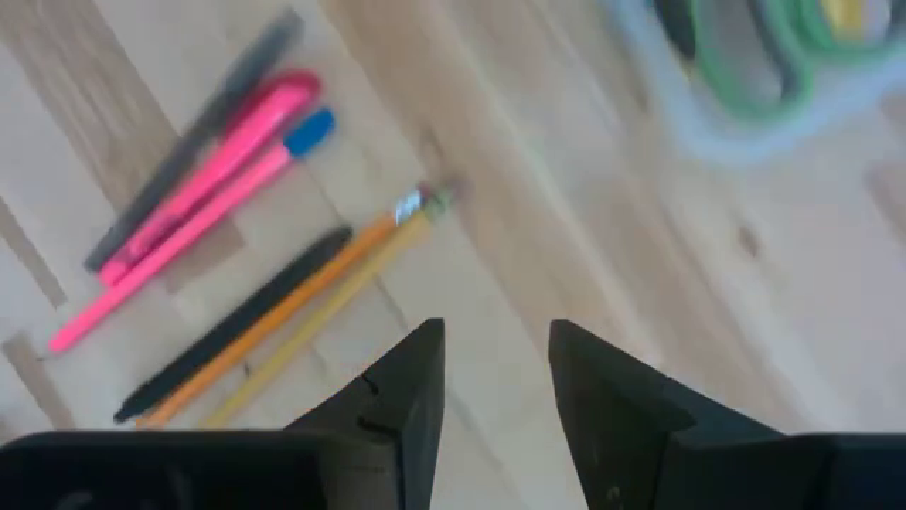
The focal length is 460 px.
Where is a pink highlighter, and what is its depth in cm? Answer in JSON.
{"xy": [285, 97], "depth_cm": 19.6}
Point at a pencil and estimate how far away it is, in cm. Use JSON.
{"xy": [378, 231], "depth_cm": 20.5}
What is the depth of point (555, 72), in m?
0.199
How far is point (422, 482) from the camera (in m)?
0.077
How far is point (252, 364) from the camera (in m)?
0.216
